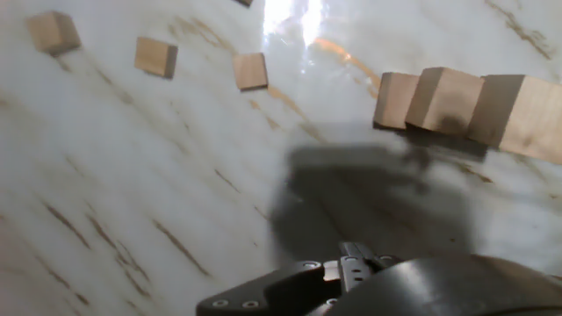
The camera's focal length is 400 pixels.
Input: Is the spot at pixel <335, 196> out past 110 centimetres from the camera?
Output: no
